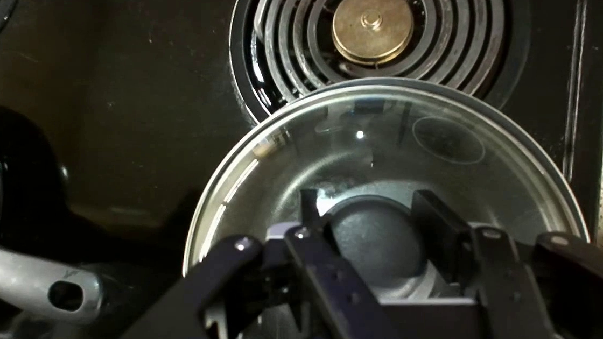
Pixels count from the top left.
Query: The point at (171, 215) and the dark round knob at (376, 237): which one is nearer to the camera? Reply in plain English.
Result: the dark round knob at (376, 237)
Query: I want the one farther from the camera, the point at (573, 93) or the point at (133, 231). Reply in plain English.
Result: That's the point at (133, 231).
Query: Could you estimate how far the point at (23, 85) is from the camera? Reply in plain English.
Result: 376 millimeters or so.
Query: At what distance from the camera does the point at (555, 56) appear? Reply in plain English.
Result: Approximately 291 millimeters.
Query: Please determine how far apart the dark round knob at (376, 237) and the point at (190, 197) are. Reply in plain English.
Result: I'd say 211 millimeters.
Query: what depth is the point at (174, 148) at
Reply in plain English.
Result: Around 338 millimeters.
